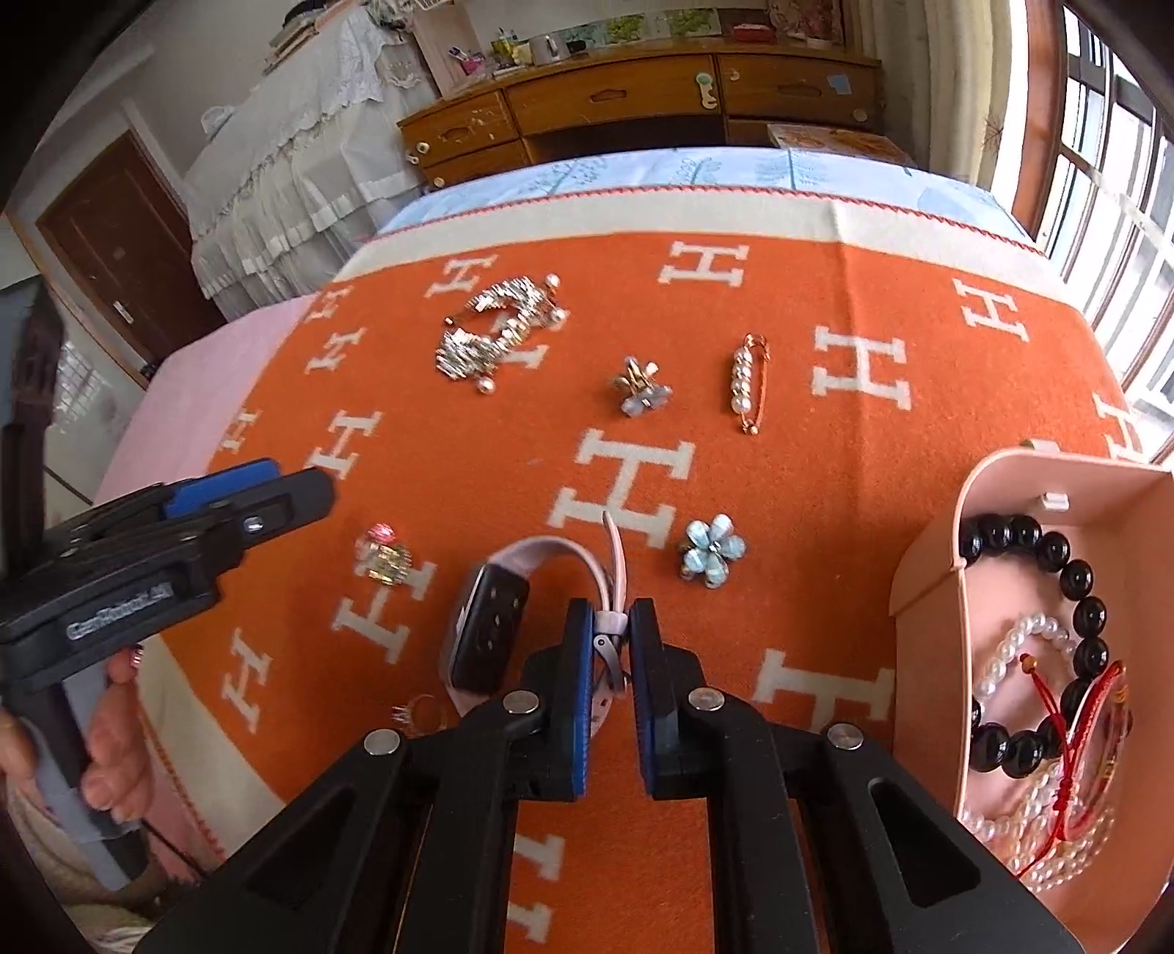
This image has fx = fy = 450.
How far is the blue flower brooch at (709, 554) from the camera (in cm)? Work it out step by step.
True span ~ 2.1 cm
Edge pixels: (701, 577), (725, 515)
Span in pixels = sqrt((725 - 701)**2 + (577 - 515)**2) = 66 px
Distance from the camera = focal length * true span / span in pixels = 450 * 2.1 / 66 = 14.3 cm
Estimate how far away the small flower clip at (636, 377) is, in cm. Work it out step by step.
True span ~ 2.4 cm
Edge pixels: (628, 356), (650, 411)
Span in pixels = sqrt((650 - 628)**2 + (411 - 356)**2) = 59 px
Distance from the camera = focal length * true span / span in pixels = 450 * 2.4 / 59 = 18.3 cm
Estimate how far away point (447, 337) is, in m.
0.24
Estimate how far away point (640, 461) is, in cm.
17.3
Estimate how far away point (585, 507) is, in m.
0.17
